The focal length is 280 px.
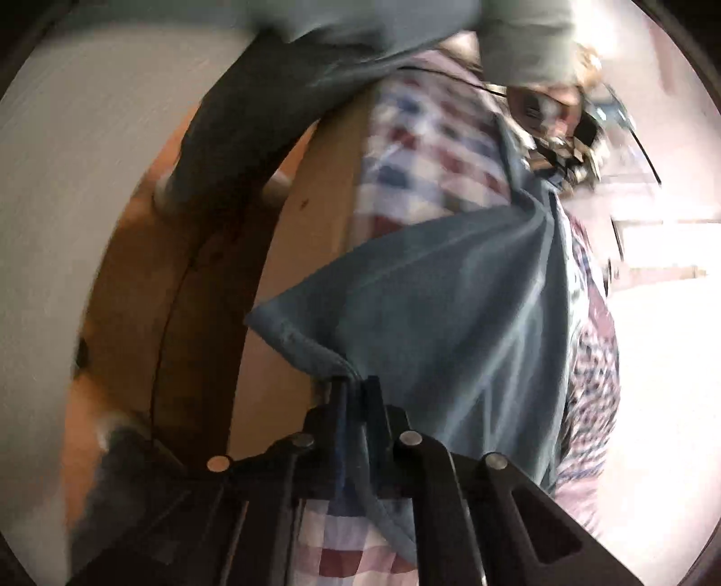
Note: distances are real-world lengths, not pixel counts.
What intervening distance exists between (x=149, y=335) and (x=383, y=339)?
1.797 ft

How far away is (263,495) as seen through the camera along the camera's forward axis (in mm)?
51

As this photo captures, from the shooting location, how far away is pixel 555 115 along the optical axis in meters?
0.21

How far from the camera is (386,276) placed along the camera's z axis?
125mm

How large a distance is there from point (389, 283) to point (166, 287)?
55.4 centimetres

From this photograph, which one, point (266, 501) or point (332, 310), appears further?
point (332, 310)

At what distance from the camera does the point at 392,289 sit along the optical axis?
0.412 feet

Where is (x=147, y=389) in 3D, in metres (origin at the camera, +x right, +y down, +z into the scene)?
(-0.418, 0.155, 0.425)

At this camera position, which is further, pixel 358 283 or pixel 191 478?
pixel 358 283

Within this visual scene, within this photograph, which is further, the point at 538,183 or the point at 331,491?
the point at 538,183

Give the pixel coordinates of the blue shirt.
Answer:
(450, 306)

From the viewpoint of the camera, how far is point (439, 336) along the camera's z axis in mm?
128

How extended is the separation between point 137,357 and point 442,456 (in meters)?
0.59

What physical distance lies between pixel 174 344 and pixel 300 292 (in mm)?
499

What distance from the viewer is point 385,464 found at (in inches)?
2.70

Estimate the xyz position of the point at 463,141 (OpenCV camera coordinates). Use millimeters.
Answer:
(91, -145, 189)

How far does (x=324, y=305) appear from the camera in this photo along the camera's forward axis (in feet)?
0.40

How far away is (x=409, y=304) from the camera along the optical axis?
0.417 feet
